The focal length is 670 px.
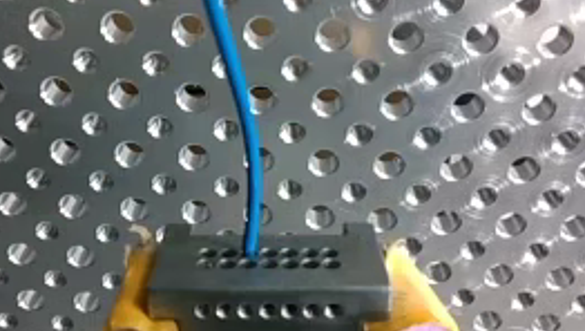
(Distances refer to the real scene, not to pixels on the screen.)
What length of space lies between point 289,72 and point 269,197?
0.138 feet

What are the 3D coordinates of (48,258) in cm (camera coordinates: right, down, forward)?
(-8.4, 3.2, 22.7)

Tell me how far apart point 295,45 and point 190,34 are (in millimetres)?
30

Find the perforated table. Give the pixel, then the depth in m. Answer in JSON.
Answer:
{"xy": [566, 117], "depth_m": 0.201}

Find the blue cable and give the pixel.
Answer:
[233,61]

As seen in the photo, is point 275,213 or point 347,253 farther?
point 275,213

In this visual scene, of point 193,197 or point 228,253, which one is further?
point 193,197

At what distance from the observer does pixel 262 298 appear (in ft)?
0.373

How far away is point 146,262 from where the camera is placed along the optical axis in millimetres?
127

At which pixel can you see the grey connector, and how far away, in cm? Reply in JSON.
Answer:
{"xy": [269, 273], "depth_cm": 11.7}

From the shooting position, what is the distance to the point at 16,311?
0.238 metres

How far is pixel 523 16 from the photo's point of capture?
0.186m

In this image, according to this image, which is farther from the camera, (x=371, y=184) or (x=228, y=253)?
(x=371, y=184)

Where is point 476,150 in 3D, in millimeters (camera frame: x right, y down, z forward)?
(55, -4, 206)

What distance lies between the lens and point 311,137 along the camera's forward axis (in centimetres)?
20.4

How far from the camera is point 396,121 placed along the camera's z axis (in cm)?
20.1

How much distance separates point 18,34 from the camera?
0.188m

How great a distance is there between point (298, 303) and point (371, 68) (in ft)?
0.323

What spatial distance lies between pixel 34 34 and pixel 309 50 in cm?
7.8

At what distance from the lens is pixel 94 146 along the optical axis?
20.6cm
